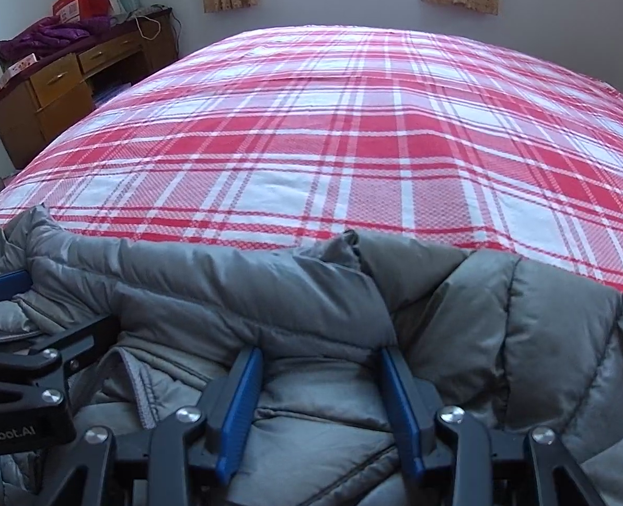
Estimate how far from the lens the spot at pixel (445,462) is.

It's 61mm away.

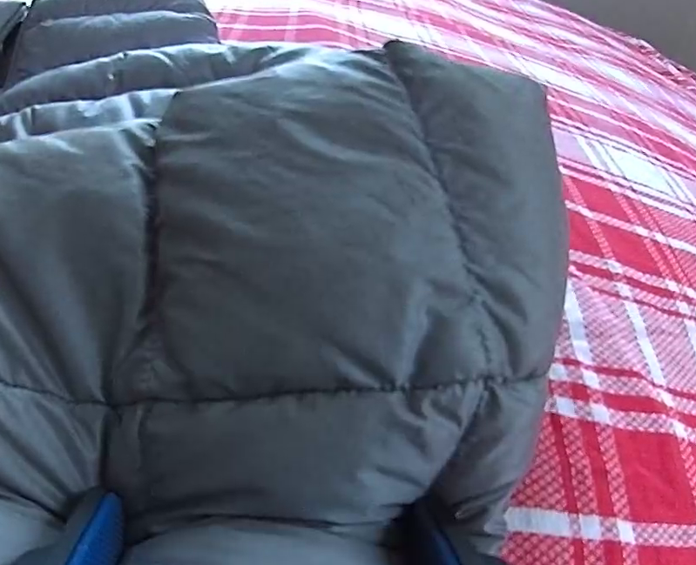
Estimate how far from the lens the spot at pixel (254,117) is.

It's 114mm away.

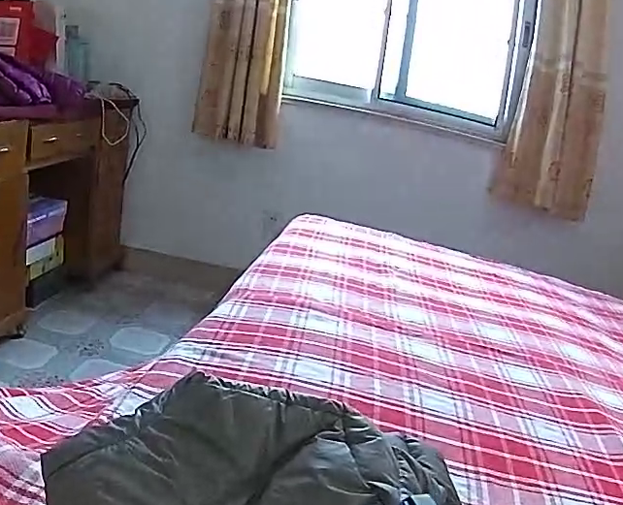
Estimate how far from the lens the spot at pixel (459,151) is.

It's 2320mm away.

